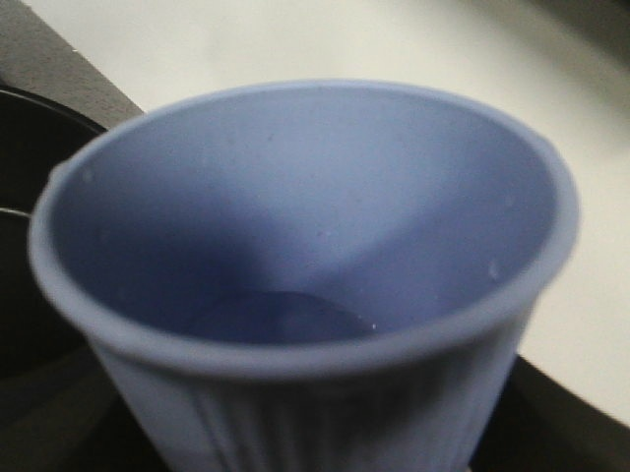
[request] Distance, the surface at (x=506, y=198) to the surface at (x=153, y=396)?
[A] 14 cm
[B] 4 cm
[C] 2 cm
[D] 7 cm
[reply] D
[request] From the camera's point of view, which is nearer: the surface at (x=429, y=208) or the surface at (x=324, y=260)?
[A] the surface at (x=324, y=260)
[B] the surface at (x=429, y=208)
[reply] B
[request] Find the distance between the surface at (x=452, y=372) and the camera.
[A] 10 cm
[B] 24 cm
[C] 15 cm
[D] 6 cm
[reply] D
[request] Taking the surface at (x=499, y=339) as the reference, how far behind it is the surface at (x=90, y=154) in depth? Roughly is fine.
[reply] 2 cm
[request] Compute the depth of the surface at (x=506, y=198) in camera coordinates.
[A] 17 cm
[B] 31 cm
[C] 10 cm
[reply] C
